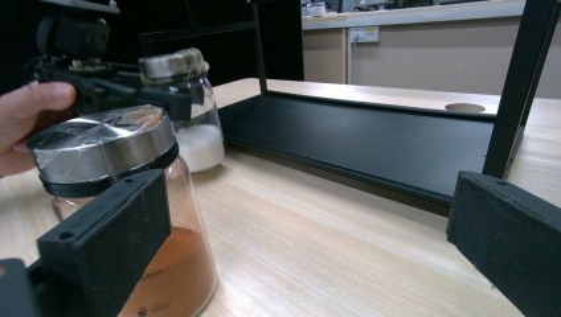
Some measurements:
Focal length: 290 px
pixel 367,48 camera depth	160 centimeters
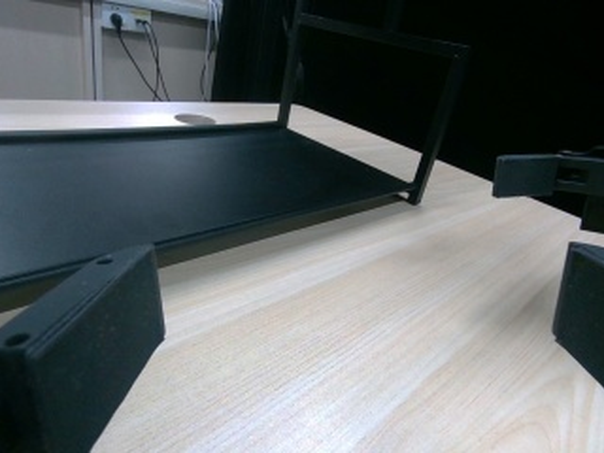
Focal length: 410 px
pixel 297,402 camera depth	16 centimeters
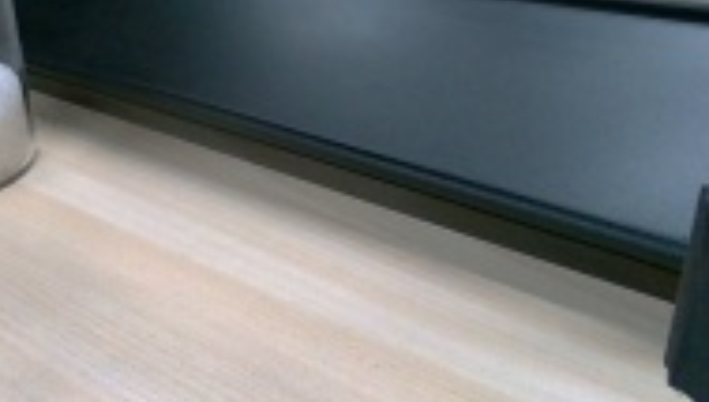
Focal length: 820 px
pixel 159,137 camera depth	30 centimeters
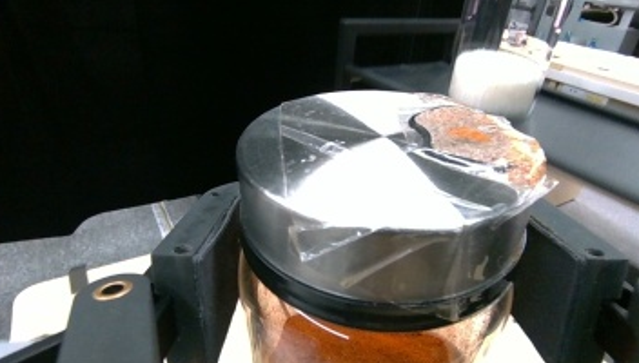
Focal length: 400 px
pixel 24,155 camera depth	123 centimeters
